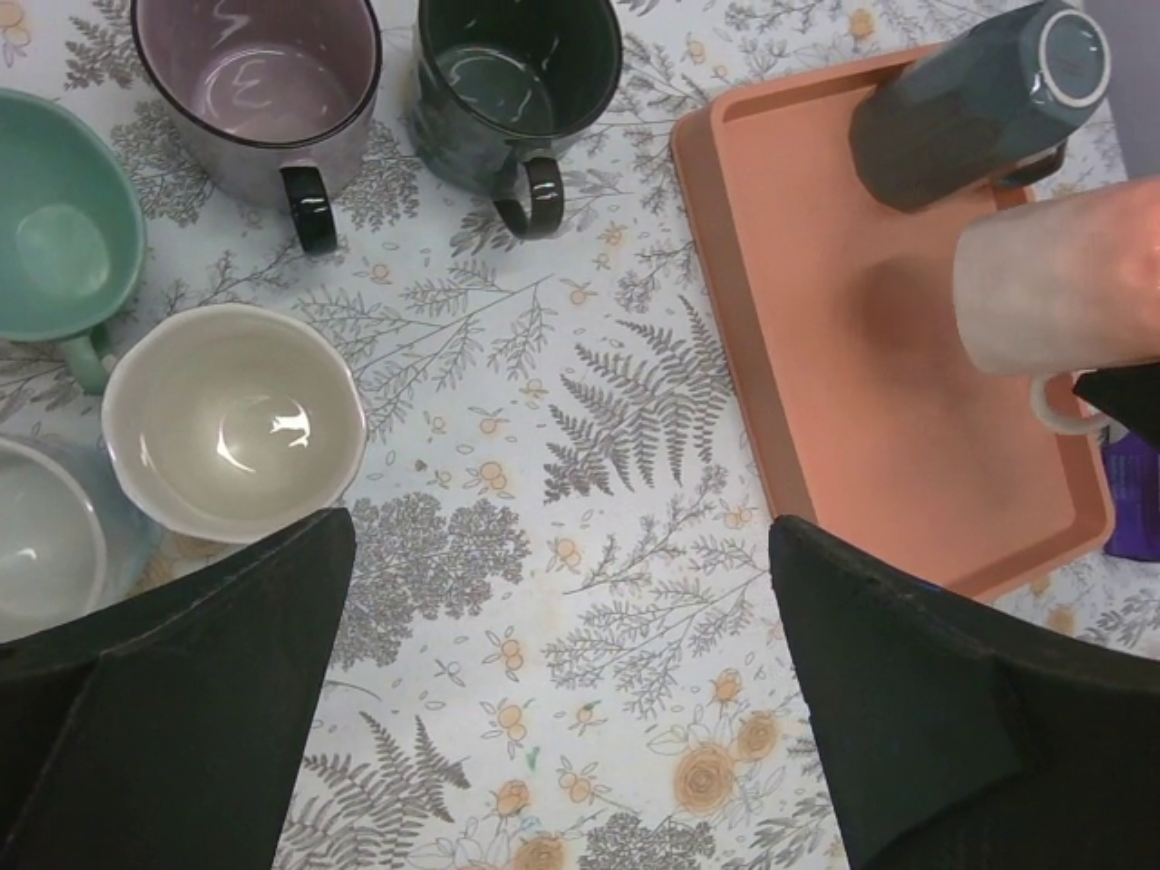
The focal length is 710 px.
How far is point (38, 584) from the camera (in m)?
0.314
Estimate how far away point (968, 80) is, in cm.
36.1
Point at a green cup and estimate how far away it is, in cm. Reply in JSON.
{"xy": [69, 209], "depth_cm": 31.3}
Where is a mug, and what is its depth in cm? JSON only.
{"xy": [267, 82], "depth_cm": 33.9}
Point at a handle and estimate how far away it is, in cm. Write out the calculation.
Pixel: (312, 216)
Endpoints: (300, 165), (320, 253)
Size in pixels = √((320 - 300)² + (253 - 165)²) = 90 px
True size ≈ 3.4 cm
Depth = focal length × true size / size in pixels = 710 × 3.4 / 90 = 26.8 cm
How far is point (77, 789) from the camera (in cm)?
6.7
